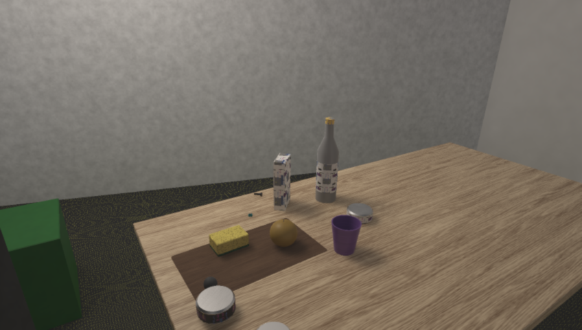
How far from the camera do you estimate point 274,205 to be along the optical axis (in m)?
1.193

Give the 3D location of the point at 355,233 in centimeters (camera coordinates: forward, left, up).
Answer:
(93.7, -17.4, -18.3)

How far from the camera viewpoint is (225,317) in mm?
744

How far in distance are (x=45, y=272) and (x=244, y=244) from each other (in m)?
1.285

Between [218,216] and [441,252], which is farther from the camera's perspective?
[218,216]

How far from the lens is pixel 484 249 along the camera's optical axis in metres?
1.007

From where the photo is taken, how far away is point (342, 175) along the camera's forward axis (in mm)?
1479

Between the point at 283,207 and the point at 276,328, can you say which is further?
the point at 283,207

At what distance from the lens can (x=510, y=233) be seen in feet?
3.560

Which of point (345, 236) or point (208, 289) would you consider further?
point (345, 236)

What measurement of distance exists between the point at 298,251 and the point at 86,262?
1.914 metres

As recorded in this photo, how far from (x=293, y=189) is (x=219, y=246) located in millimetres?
469

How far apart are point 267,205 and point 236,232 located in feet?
0.815

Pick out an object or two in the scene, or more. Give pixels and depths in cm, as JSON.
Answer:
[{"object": "sponge", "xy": [228, 240], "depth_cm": 96.1}, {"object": "cup", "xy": [344, 236], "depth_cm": 93.6}, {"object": "can", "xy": [215, 304], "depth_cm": 74.8}]

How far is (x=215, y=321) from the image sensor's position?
73.7cm

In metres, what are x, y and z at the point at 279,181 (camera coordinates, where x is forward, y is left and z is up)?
(1.155, 0.038, -0.056)

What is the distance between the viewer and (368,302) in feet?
2.648

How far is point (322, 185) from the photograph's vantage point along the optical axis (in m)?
1.227
